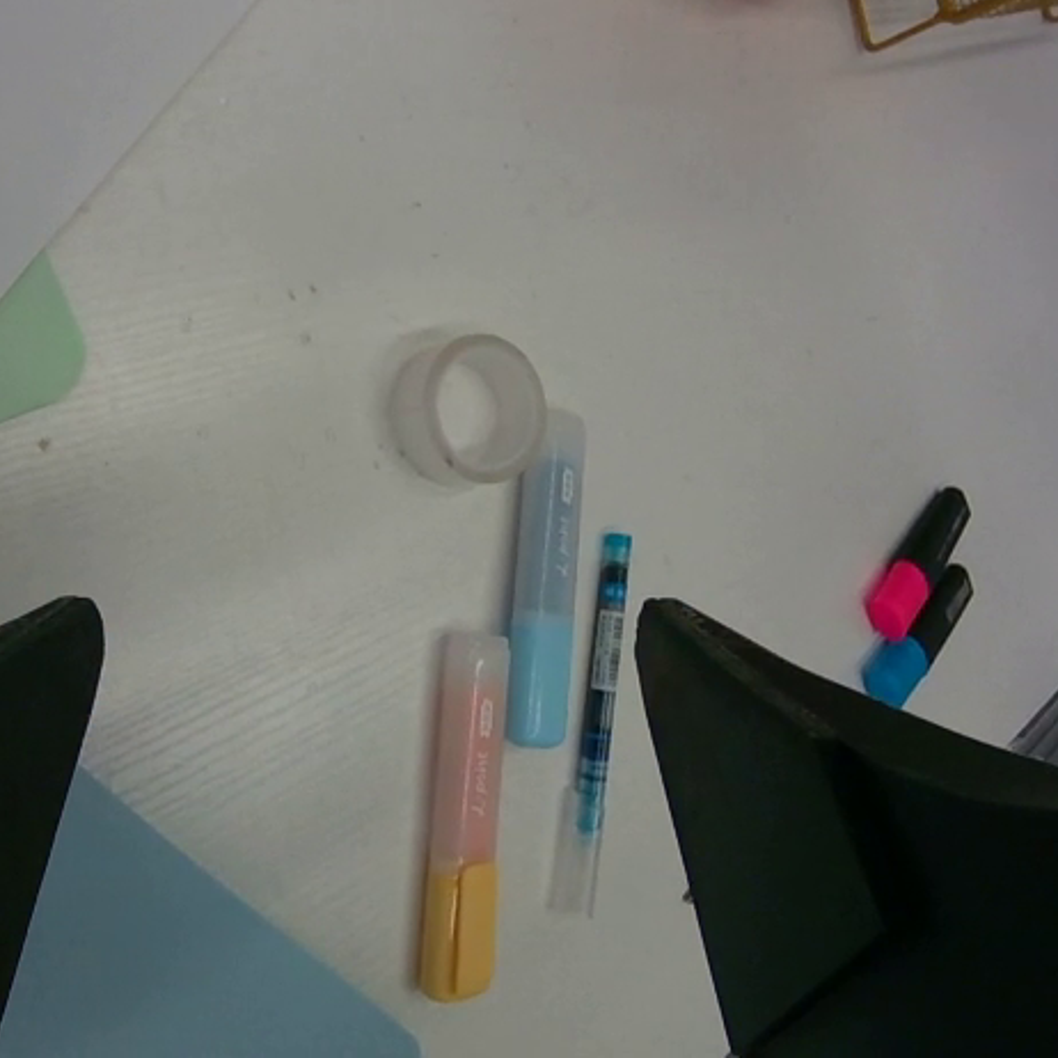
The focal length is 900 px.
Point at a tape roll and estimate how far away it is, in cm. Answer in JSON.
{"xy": [502, 452], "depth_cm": 30.6}
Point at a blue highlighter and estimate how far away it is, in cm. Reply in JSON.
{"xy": [539, 690], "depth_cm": 30.4}
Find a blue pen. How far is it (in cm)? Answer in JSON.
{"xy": [573, 891], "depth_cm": 33.2}
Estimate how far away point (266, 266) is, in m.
0.27
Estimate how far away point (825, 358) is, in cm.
43.5
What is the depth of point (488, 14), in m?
0.32
